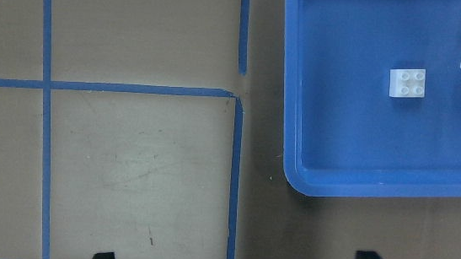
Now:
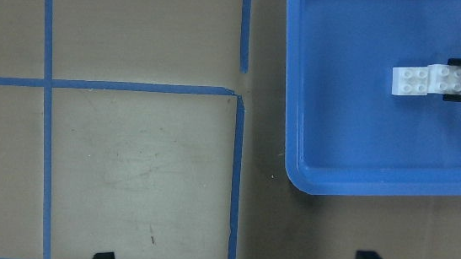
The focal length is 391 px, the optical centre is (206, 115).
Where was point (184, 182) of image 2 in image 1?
[183, 184]
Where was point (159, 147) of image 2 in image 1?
[158, 148]
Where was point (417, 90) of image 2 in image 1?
[414, 92]
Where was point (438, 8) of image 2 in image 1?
[436, 10]
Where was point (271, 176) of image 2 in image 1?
[270, 178]
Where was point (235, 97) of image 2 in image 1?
[234, 99]
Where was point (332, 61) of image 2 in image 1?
[330, 63]
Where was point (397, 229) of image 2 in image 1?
[395, 230]
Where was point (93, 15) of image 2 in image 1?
[91, 17]
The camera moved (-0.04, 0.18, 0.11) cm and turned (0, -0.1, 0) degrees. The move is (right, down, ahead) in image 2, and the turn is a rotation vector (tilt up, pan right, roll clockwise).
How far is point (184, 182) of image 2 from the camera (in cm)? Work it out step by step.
Match in image 1: (183, 184)
Lens distortion: small
Without the rotation = (183, 184) rotated by (0, 0.1, 0) degrees = (184, 184)
Disparity in y = 184 - 182 = 2 px, too small to triangulate
Estimated depth ≈ 49.3 cm
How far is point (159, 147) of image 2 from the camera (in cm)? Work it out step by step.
Match in image 1: (158, 148)
Lens distortion: small
Without the rotation = (158, 148) rotated by (0, 0.1, 0) degrees = (159, 148)
Disparity in y = 148 - 147 = 1 px, too small to triangulate
Estimated depth ≈ 49.0 cm
